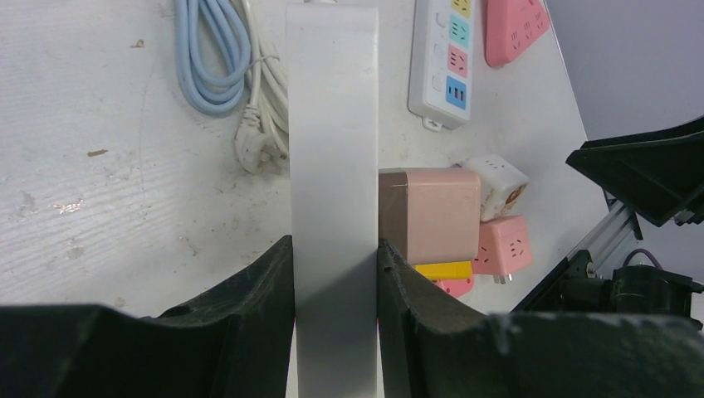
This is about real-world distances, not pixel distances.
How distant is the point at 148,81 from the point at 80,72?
4.4cm

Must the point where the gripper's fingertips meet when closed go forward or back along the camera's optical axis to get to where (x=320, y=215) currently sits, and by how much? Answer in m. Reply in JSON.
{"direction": "back", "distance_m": 0.025}

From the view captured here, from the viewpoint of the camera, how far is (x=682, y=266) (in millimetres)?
685

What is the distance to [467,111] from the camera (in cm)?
43.6

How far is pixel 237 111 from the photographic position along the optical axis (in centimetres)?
31.7

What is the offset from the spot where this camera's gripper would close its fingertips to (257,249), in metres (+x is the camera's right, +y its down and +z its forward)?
(-0.075, 0.024, 0.165)

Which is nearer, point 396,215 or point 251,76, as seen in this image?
point 396,215

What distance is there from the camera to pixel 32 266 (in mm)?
234

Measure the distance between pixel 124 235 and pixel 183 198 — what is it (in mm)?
49

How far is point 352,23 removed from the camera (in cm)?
11.3

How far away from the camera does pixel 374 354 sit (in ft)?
0.448

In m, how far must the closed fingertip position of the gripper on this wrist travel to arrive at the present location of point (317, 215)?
0.029

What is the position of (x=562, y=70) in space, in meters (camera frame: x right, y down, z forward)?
(0.378, -0.237, 0.632)

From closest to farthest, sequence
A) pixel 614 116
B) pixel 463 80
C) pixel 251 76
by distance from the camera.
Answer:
pixel 251 76
pixel 463 80
pixel 614 116

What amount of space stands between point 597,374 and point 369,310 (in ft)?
0.349

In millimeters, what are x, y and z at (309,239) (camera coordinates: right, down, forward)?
(-14, 13, 126)

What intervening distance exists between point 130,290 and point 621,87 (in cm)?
80.1

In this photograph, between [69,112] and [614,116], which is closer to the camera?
[69,112]

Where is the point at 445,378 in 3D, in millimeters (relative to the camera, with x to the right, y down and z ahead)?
(13, 24, 49)

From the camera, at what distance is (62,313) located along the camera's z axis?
3.4 cm

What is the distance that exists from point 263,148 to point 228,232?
0.257 feet

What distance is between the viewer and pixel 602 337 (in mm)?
32

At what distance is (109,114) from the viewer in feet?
0.871

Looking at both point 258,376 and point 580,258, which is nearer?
point 258,376

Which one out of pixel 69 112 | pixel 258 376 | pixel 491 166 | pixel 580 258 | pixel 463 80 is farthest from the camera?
pixel 580 258

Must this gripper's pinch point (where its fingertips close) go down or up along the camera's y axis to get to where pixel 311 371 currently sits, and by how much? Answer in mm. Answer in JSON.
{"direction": "down", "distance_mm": 47}
